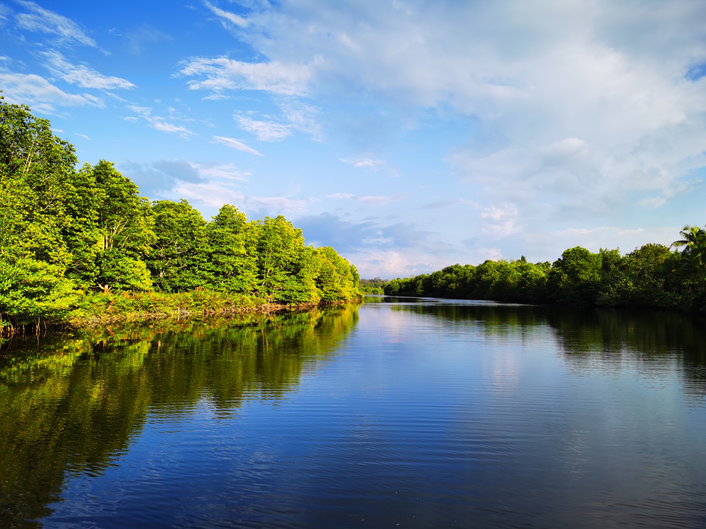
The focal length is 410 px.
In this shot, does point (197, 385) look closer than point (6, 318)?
Yes

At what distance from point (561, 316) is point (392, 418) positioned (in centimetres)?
5420

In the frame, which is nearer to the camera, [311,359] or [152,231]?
[311,359]

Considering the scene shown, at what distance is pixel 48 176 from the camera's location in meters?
28.3

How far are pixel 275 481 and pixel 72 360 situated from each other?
15.9 metres

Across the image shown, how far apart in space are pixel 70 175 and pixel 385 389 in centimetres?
2940

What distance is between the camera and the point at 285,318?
4762 cm

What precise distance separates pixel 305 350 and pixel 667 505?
1879cm

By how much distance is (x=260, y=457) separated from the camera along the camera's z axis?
8844 mm

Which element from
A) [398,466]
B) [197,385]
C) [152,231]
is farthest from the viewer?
[152,231]

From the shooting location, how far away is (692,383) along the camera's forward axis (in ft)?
51.6

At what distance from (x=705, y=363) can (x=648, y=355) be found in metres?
2.74

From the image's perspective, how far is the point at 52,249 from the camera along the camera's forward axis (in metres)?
26.7

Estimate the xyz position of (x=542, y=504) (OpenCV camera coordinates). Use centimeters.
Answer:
(327, 415, 706)

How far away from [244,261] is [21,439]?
4477 centimetres

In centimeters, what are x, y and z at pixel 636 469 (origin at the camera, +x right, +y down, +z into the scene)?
(588, 426, 846)

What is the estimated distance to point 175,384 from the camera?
14.9 meters

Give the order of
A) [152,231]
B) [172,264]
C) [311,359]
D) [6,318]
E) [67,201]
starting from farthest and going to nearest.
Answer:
1. [172,264]
2. [152,231]
3. [67,201]
4. [6,318]
5. [311,359]

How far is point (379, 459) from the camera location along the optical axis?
880 centimetres

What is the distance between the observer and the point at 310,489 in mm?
7492

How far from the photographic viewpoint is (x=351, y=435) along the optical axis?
33.6 ft

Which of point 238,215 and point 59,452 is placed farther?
point 238,215

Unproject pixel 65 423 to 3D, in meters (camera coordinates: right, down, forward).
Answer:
(-7.45, 4.13, 10.59)
